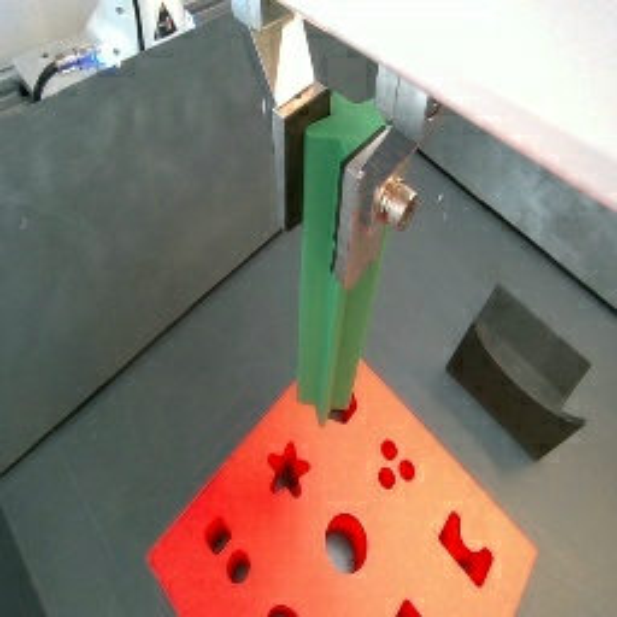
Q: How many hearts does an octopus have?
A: Three hearts
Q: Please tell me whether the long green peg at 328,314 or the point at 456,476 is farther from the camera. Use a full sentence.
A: Measured from the camera, the farther of the long green peg at 328,314 and the point at 456,476 is the point at 456,476.
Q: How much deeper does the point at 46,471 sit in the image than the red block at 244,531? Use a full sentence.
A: From the camera, the point at 46,471 is more distant than the red block at 244,531 by 2.2 inches.
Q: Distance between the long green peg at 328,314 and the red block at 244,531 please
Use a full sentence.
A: The Euclidean distance from the long green peg at 328,314 to the red block at 244,531 measures 7.9 inches.
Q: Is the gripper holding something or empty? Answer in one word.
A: Holding
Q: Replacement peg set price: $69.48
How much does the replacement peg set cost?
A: $69.48
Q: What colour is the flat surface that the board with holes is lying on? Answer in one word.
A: Grey
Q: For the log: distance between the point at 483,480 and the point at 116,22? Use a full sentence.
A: The vector from the point at 483,480 to the point at 116,22 has a length of 28.2 inches.
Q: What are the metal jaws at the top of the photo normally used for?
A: Gripping and holding objects
